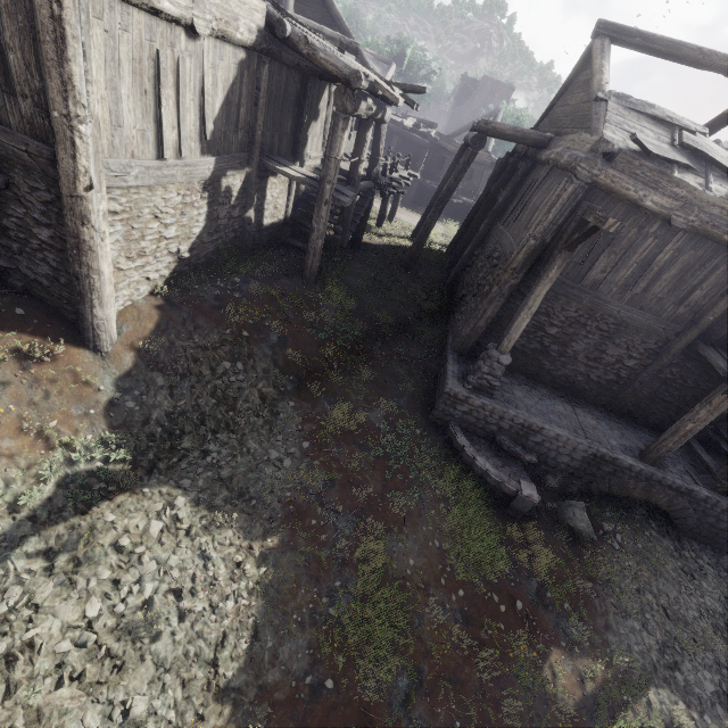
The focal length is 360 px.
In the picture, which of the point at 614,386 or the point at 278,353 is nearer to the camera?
the point at 278,353

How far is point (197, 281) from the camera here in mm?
8734

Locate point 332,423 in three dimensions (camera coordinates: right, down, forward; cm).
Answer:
(-75, 143, 870)

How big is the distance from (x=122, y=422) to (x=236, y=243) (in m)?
5.80

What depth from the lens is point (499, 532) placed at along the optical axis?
8164 millimetres

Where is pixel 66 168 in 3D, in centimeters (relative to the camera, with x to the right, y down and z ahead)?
(-421, -276, 515)

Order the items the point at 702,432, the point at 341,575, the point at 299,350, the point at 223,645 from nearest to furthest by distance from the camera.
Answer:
1. the point at 223,645
2. the point at 341,575
3. the point at 299,350
4. the point at 702,432

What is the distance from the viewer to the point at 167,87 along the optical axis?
20.6ft

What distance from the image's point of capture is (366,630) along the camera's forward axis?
611cm

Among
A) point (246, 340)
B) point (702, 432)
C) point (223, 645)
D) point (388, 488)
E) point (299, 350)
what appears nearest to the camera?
point (223, 645)

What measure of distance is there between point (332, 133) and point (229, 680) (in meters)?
10.7

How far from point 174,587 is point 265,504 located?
187 centimetres

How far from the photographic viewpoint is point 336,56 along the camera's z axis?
26.6ft

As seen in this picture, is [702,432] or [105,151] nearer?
[105,151]

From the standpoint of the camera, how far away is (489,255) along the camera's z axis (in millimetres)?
11938

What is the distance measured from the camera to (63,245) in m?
5.90

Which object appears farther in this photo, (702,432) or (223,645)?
(702,432)

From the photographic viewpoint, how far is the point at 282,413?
27.6 feet

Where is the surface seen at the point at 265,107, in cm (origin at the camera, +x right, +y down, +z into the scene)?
(-250, -651, 923)

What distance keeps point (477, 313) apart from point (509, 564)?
6240 millimetres

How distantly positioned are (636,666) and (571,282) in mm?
8360

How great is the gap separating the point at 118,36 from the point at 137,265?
3.50m

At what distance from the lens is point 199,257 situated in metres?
8.98
